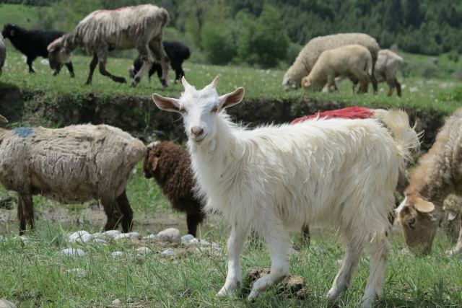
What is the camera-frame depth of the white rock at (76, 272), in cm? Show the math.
Edge pixels: (66, 270), (86, 274)
Real size parallel to the image plane ≈ 16.8 cm
Size in pixels = √((86 - 66)² + (274 - 270)²) = 20 px
Focal length ≈ 1190 px
Distance = focal length · real size / size in pixels = 1190 · 16.8 / 20 = 999.6 cm
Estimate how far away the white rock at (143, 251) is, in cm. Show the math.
Edge pixels: (136, 251), (150, 249)
Real size parallel to the image plane ≈ 13.0 cm
Size in pixels = √((150 - 136)² + (251 - 249)²) = 14 px
Distance = focal length · real size / size in pixels = 1190 · 13.0 / 14 = 1105.0 cm
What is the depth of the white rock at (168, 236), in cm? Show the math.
Edge pixels: (156, 235), (180, 235)
Real size parallel to the image plane ≈ 25.2 cm
Size in pixels = 180 - 156 = 24 px
Distance = focal length · real size / size in pixels = 1190 · 25.2 / 24 = 1249.5 cm
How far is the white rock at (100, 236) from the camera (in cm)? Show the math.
Edge pixels: (92, 236), (106, 237)
Real size parallel to the image plane ≈ 14.6 cm
Size in pixels = √((106 - 92)² + (237 - 236)²) = 14 px
Distance = focal length · real size / size in pixels = 1190 · 14.6 / 14 = 1241.0 cm
